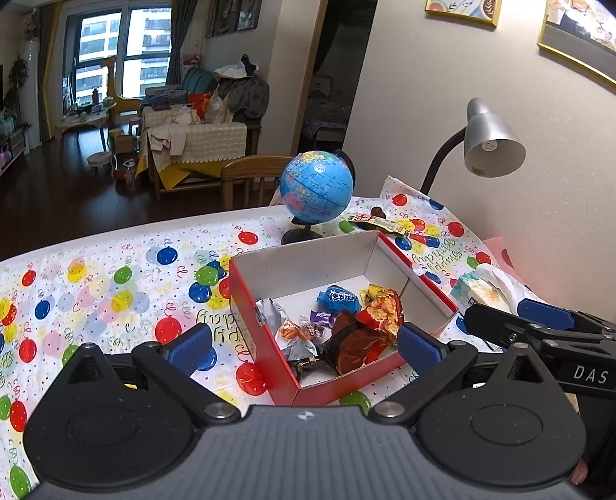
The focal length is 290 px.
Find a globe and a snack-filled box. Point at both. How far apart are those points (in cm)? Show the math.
Globe: pixel (317, 181), depth ≈ 48.2 cm
Snack-filled box: pixel (289, 275), depth ≈ 47.3 cm
Gap across the image ≈ 16.6 cm
Depth gap = 48.2 - 47.3 = 0.9 cm
Straight-line distance = √(gap across the image² + depth gap²) = √(16.6² + 0.9²) = 16.6 cm
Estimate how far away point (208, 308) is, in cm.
44.5
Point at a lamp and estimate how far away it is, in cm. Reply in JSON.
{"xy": [492, 151], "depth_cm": 48.8}
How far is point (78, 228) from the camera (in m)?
1.589
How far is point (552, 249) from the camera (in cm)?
59.5
